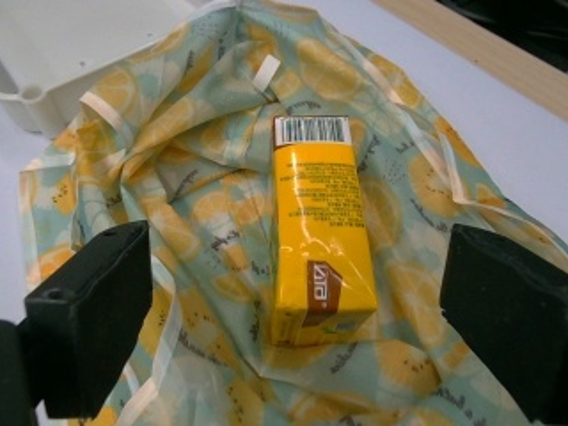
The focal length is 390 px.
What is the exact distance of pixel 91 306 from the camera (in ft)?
0.22

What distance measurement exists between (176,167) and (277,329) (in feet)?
0.42

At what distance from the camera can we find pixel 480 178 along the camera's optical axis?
239 millimetres

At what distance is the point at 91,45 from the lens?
0.32m

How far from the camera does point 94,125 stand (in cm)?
20.7

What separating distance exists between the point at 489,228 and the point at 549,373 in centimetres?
17.2

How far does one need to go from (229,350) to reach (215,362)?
0.73 inches

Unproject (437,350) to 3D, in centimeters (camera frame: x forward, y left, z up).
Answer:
(19.1, -7.4, -6.7)

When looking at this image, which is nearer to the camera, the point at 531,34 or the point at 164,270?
the point at 164,270

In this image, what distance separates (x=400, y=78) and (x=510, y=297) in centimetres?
22.5

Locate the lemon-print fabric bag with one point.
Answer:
(176,205)

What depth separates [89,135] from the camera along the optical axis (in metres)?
0.21

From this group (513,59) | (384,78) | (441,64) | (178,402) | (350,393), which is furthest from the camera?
(513,59)

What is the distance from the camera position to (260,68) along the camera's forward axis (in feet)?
0.85

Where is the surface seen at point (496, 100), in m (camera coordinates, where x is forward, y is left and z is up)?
(0.326, -0.173, 0.092)

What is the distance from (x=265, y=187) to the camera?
0.26 meters

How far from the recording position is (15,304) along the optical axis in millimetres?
204

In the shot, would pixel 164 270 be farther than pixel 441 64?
No
